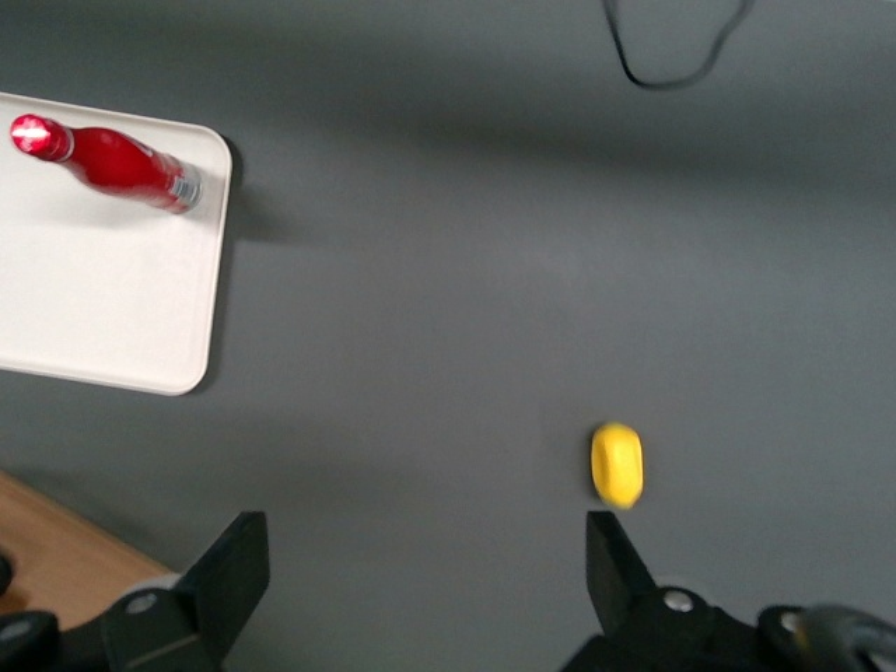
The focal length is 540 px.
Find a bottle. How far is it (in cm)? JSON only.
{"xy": [104, 157], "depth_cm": 40.4}
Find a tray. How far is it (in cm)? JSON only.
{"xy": [109, 279], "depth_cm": 54.2}
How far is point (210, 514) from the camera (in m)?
0.56
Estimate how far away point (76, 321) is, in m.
0.54
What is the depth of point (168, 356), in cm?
54.9
